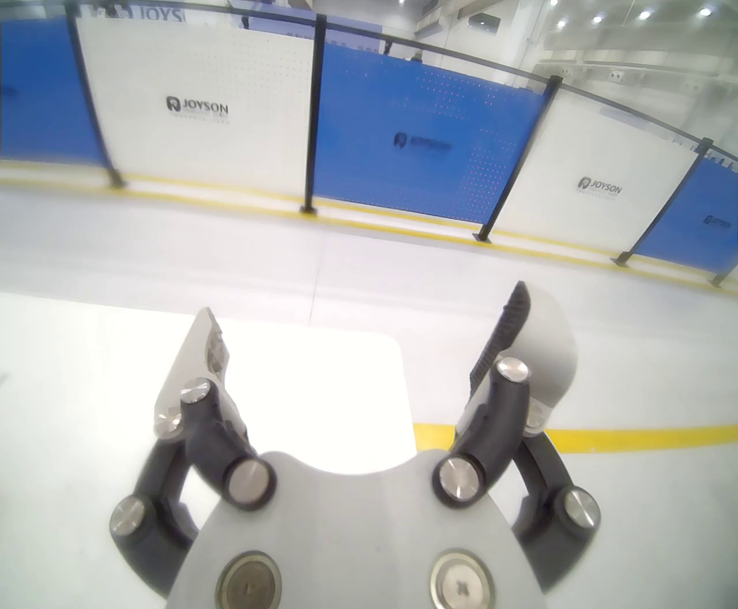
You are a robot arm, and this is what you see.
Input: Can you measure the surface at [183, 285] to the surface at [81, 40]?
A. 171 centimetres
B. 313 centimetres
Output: A.
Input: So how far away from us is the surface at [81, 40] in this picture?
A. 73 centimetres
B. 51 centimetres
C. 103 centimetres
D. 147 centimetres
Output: D.
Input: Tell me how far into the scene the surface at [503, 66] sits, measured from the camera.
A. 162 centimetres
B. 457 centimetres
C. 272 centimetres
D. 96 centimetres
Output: A.
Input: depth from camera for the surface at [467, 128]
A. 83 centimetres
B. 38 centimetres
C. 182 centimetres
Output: C.
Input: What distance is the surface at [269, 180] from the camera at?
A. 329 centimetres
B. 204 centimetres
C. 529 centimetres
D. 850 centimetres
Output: B.
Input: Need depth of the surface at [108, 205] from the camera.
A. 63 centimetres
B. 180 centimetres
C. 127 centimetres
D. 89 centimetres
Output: B.
